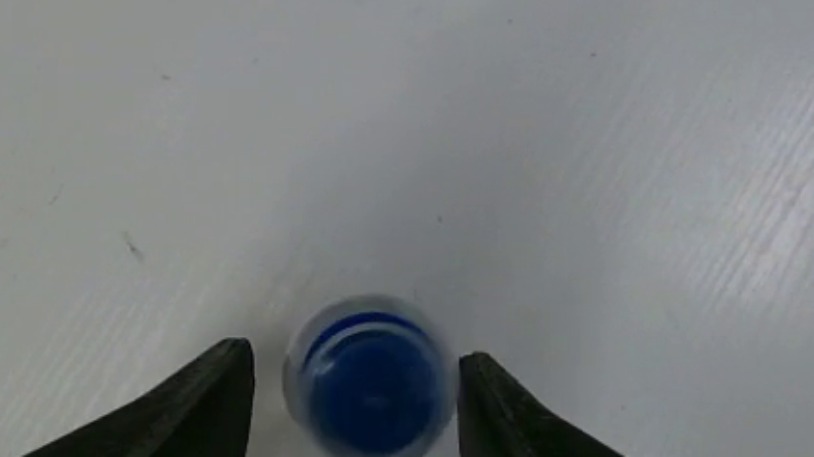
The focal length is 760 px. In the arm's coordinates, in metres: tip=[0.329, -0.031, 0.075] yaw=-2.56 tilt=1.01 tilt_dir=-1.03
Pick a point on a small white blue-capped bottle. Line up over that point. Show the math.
Small white blue-capped bottle: pixel (369, 386)
Where the gripper would land: (351, 365)
Offset right in the image ≈ 0.003 m
Offset up in the image ≈ -0.003 m
Image right, in the arm's axes = (cos(yaw), sin(yaw)) = (cos(-2.56), sin(-2.56)) = (-0.836, -0.549)
Image up, in the arm's axes = (-sin(yaw), cos(yaw)) = (0.549, -0.836)
Move = offset right × image right + offset up × image up = 0.003 × (-0.836, -0.549) + (-0.003) × (0.549, -0.836) = (-0.004, 0.001) m
Goal = tip + move = (0.329, -0.031) + (-0.004, 0.001) = (0.325, -0.030) m
Length of the move = √((-0.004)² + 0.001²) = 0.004 m
Lined up to begin with (within 0.02 m)? 0.004 < 0.02, so yes
